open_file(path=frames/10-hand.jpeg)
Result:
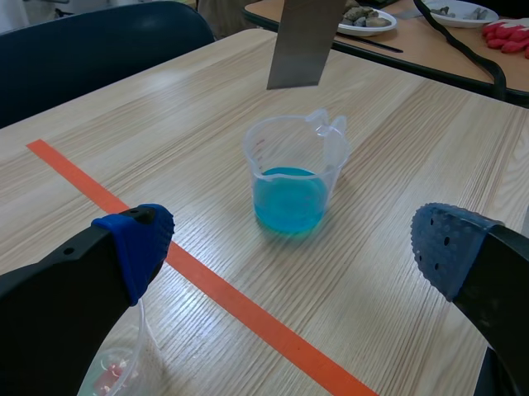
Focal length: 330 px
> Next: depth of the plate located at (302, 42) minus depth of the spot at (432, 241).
The plate located at (302, 42) sits 4.0 in further back.
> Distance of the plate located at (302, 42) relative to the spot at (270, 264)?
Around 7.3 in, point to point.
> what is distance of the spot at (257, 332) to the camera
Depth: 10.1 in.
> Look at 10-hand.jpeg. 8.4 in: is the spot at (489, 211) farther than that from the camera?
Yes
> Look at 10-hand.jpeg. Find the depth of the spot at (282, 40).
I'd estimate 7.7 in.
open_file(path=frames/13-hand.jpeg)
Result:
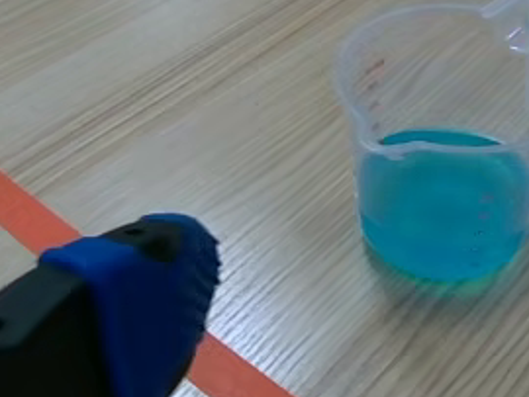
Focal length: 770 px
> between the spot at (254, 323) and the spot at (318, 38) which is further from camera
It's the spot at (318, 38).
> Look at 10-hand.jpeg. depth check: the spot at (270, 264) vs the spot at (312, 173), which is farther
the spot at (312, 173)
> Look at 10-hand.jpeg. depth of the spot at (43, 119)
Approximately 18.0 in.
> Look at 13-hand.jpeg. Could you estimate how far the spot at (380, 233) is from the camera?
The spot at (380, 233) sits about 12.4 in away.
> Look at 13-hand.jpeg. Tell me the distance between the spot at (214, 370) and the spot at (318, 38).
8.9 in
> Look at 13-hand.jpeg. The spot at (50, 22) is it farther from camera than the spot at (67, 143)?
Yes
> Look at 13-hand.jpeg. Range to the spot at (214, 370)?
It's about 11.8 in away.
